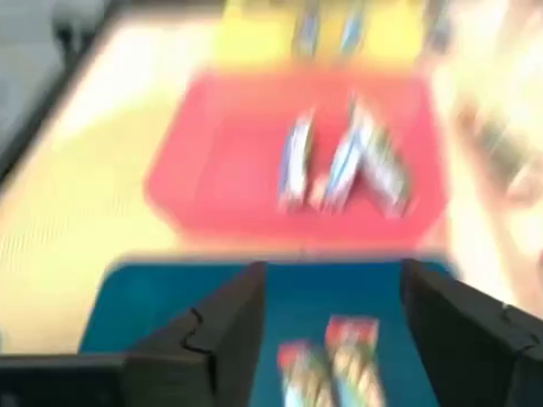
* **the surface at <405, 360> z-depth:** 268 millimeters.
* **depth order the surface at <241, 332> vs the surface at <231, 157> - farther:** The surface at <231, 157>.
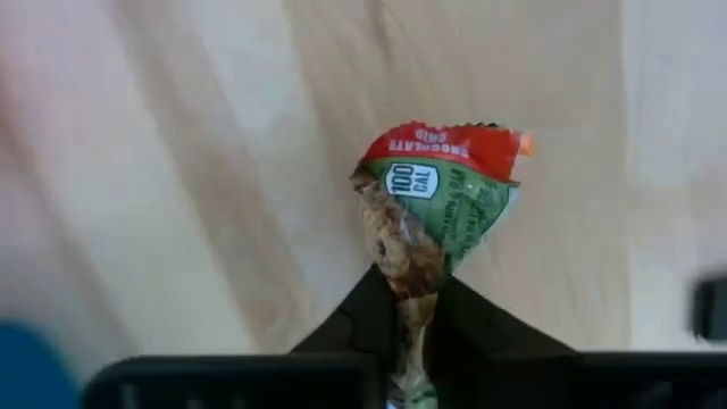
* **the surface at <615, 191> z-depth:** 119 millimeters.
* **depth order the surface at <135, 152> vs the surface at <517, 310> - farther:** The surface at <517, 310>.
